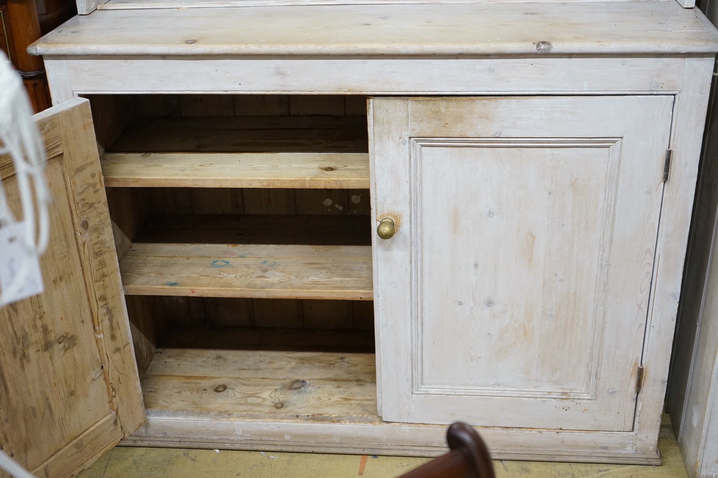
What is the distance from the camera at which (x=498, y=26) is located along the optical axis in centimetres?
148

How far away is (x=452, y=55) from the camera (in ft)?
4.56

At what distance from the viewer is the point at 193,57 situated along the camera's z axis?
1452 mm

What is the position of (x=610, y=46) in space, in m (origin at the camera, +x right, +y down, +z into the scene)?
(0.48, -0.37, 1.34)

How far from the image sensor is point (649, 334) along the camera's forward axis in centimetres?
163

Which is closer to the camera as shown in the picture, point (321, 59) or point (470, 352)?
point (321, 59)

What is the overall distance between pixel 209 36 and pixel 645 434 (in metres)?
1.41

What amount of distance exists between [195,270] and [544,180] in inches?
36.1

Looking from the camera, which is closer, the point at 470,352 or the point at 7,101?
the point at 7,101

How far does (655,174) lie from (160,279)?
3.92 feet

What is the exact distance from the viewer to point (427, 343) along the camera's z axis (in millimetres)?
1710

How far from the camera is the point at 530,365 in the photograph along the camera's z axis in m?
1.70

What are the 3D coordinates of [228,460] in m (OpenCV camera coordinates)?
(-0.35, 0.59, 1.88)

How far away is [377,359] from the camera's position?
1.75 metres

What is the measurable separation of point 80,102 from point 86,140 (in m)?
0.08

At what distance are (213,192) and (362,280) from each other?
631mm

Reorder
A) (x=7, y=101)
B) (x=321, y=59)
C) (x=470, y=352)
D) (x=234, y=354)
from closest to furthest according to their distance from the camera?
(x=7, y=101) < (x=321, y=59) < (x=470, y=352) < (x=234, y=354)

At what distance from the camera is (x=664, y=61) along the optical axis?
136cm

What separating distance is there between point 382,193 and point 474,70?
33 cm

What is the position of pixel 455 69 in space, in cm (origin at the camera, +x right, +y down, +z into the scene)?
(19, -34, 140)

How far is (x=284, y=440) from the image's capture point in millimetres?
1901

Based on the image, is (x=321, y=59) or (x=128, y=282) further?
(x=128, y=282)

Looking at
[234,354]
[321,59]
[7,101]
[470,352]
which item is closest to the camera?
[7,101]
